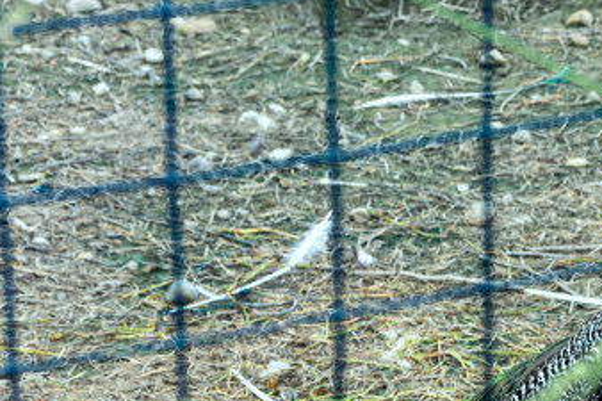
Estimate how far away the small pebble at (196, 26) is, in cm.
949.2
